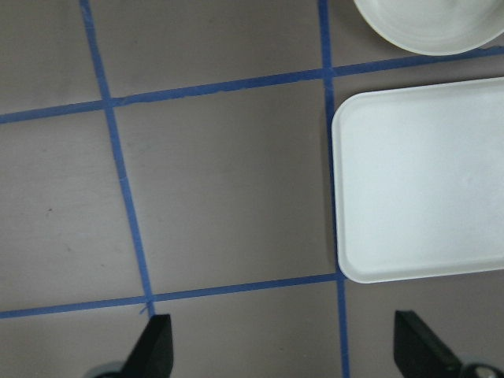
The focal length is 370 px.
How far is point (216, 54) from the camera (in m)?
0.384
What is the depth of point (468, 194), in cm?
42.2
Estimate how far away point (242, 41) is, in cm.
38.1
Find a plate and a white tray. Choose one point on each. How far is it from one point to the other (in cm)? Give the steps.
Plate: at (426, 27), depth ≈ 37.3 cm
White tray: at (419, 151), depth ≈ 40.9 cm
Difference across the image ≈ 12.4 cm
Depth difference = 40.9 - 37.3 = 3.6 cm
Straight-line distance = √(difference across the image² + depth difference²) = √(12.4² + 3.6²) = 12.9 cm
